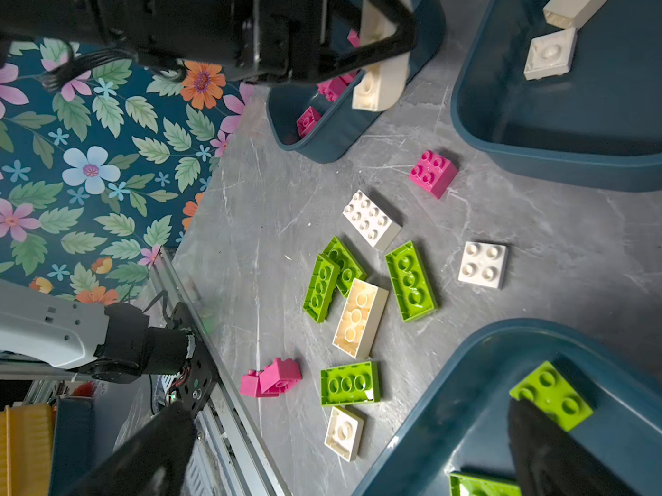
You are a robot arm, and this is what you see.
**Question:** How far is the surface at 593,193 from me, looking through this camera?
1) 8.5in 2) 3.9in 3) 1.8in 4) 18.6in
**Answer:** 1)

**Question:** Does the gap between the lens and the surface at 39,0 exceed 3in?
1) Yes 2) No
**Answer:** 1)

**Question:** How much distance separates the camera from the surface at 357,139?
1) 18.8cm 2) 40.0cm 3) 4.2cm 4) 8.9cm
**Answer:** 2)

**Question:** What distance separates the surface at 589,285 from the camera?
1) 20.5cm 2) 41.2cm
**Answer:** 1)

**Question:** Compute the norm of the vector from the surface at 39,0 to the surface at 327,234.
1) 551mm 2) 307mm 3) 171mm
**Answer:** 2)

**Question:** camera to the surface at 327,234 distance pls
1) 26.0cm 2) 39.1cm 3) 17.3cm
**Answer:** 2)

